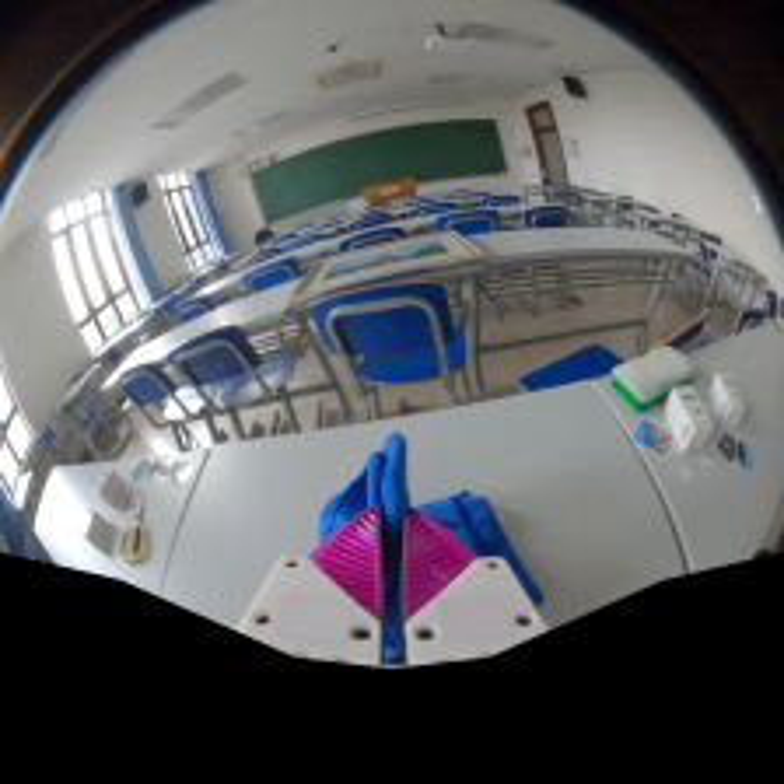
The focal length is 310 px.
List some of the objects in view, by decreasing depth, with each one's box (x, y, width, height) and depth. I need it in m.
1. green chalkboard: [252, 119, 256, 105]; 4.893 m
2. blue curtain: [189, 172, 42, 84]; 4.545 m
3. blue chair: [242, 259, 59, 35]; 1.770 m
4. blue chair: [175, 298, 39, 24]; 1.735 m
5. blue chair: [340, 228, 66, 24]; 1.572 m
6. blue chair: [438, 210, 62, 24]; 1.560 m
7. blue chair: [525, 206, 45, 22]; 1.491 m
8. blue chair: [119, 364, 105, 88]; 1.022 m
9. blue chair: [168, 326, 133, 115]; 1.019 m
10. blue chair: [518, 343, 105, 49]; 0.911 m
11. blue chair: [312, 280, 157, 140]; 0.836 m

